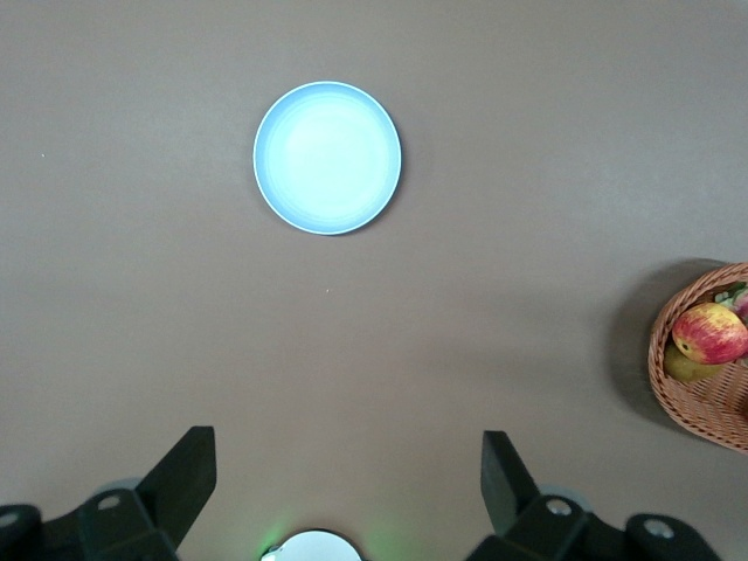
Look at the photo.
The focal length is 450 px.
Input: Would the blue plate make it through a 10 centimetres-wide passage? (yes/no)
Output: no
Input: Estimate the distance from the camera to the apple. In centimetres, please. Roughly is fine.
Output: 52 centimetres
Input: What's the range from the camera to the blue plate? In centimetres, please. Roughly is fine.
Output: 62 centimetres
